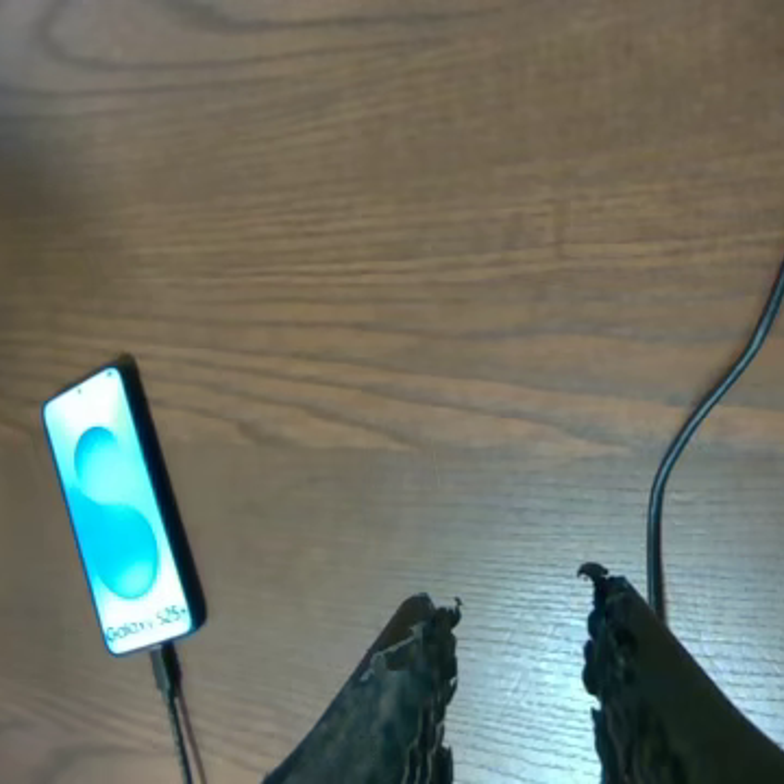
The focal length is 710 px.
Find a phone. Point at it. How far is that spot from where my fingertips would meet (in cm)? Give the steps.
Where the fingertips would meet: at (492, 648), depth ~ 9.5 cm
Phone: at (96, 417), depth ~ 40.3 cm
Ahead = object depth - fingertip depth = 40.3 - 9.5 = 30.8 cm
Right of the fingertips ~ -22.8 cm
Down from the fingertips ~ -1.9 cm
Distance = sqrt(ahead**2 + right**2 + down**2) = sqrt(30.8**2 + (-22.8)**2 + (-1.9)**2) = 38.4 cm
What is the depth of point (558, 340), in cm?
30.9
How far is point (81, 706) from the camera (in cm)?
42.8
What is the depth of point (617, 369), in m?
0.299
